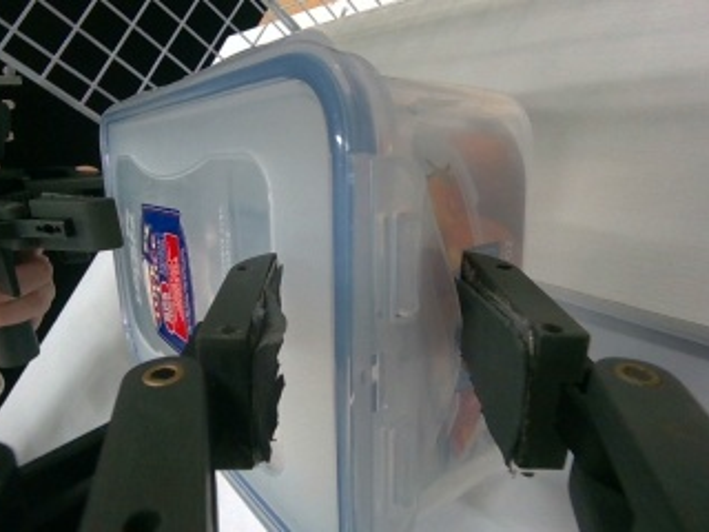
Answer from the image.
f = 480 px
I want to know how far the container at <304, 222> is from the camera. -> 0.096 m
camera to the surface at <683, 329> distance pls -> 0.135 m
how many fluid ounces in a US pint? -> 16 fluid ounces
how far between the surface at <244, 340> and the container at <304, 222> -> 0.033 m
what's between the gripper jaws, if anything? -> edge of a clear plastic container
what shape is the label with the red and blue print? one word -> Rectangular
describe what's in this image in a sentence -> A dark two-jaw gripper is at a clear plastic food container with a blue-edged lid and something orange inside, tipped on its side on a white surface, with a hand at the left and a white wire grid behind.
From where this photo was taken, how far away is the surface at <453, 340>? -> 0.104 m
